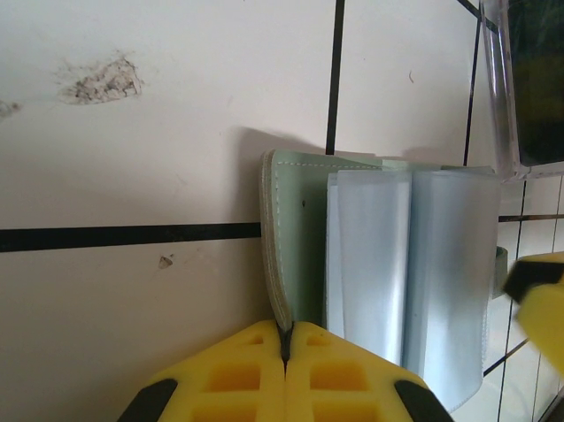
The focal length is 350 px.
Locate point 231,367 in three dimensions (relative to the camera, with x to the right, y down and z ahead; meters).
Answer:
(-0.010, 0.032, 0.070)

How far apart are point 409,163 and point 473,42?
80 millimetres

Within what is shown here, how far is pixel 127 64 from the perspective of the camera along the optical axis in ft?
0.23

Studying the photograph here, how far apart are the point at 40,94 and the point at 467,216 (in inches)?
5.20

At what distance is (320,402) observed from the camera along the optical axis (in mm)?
57

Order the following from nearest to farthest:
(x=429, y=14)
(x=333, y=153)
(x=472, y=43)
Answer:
(x=333, y=153), (x=429, y=14), (x=472, y=43)

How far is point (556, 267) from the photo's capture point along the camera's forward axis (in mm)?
126

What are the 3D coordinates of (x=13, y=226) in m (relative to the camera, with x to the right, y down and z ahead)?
(-0.047, 0.003, 0.060)

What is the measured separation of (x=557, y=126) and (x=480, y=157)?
42 millimetres

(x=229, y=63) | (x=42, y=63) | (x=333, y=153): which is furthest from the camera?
(x=333, y=153)

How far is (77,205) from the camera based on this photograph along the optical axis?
0.07m

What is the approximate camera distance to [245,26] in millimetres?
86

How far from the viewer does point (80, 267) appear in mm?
67

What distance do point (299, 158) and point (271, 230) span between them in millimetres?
21

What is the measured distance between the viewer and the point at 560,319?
9.5cm

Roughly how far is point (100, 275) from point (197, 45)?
0.177 ft

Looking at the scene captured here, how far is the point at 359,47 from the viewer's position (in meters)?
0.11

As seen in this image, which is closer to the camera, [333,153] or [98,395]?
[98,395]

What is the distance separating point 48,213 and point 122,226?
1.3 cm

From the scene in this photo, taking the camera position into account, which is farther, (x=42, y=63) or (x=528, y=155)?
(x=528, y=155)

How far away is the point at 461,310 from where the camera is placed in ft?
0.46

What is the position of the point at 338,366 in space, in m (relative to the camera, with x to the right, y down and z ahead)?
(0.011, 0.031, 0.070)
